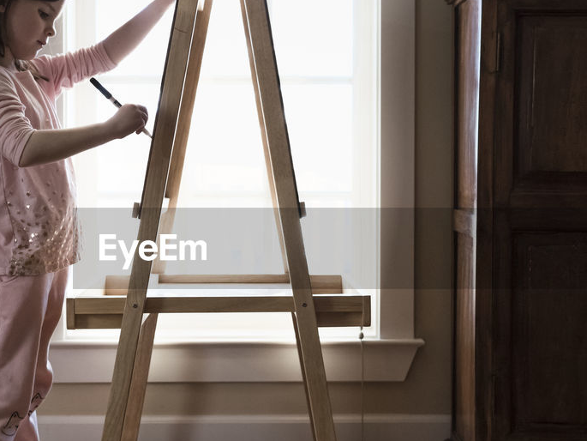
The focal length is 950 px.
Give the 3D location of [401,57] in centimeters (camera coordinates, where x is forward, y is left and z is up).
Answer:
(287, -32, 48)

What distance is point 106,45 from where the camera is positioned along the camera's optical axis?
251cm

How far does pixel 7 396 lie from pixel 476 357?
3.95 ft

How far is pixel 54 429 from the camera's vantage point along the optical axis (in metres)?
2.85

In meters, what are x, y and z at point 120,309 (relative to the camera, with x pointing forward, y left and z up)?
(2.29, 0.42, -0.22)

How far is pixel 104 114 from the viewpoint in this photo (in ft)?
9.66

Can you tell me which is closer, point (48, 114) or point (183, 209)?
point (48, 114)

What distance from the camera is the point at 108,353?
2.84 meters

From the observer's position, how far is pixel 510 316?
250 centimetres

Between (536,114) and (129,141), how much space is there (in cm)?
124

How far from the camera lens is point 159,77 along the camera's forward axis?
9.75ft

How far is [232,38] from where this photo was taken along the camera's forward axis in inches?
118

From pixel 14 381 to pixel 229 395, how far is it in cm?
89

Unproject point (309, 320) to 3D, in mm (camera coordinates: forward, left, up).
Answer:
(2186, -37, -230)

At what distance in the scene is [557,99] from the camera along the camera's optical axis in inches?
97.9

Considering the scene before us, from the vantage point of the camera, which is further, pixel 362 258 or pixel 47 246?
pixel 362 258

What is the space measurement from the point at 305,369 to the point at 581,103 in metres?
1.00

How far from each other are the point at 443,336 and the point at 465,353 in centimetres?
24

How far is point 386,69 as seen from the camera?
288 centimetres

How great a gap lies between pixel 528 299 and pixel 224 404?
3.23ft

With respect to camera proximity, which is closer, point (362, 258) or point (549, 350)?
point (549, 350)
